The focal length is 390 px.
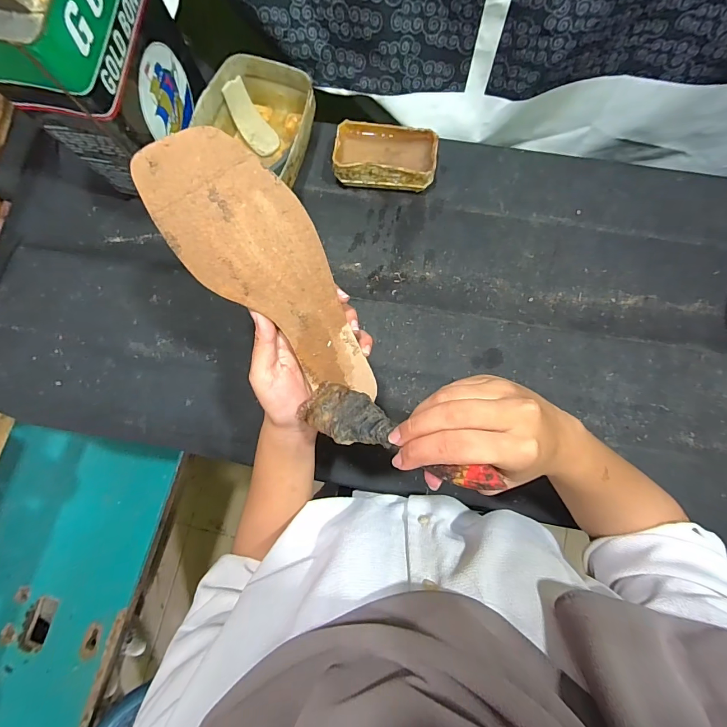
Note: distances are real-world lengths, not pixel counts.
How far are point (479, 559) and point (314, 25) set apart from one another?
0.67 metres

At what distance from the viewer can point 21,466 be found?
728mm

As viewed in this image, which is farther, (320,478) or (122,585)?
(122,585)

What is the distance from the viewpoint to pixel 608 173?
0.51m

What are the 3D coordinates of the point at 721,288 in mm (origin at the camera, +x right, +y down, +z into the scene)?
(470, -99, 506)

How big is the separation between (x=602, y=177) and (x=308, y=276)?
18.08 inches

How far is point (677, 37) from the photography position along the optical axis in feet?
1.69

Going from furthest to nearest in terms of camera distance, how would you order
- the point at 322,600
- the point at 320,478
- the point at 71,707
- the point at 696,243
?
the point at 71,707 > the point at 696,243 > the point at 320,478 > the point at 322,600

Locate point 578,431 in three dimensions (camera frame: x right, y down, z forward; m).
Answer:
(0.151, 0.048, 0.272)

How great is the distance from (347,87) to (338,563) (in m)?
0.63

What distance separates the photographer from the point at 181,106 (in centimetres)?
46.1

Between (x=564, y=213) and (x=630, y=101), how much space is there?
0.28 m

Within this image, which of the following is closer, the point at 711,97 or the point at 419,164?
the point at 419,164

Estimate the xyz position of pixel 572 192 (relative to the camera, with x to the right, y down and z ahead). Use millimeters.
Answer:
(274, -224, 507)

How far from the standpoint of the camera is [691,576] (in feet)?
0.89

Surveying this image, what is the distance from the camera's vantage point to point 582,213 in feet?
1.63

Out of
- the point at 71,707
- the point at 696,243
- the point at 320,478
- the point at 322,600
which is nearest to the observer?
the point at 322,600

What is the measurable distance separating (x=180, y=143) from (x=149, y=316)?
31.1cm

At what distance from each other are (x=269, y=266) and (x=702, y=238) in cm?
56.0

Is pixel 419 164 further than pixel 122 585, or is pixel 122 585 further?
pixel 122 585

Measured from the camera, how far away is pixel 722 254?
502 mm

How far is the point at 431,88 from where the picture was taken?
0.58 metres

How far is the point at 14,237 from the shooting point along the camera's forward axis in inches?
20.22
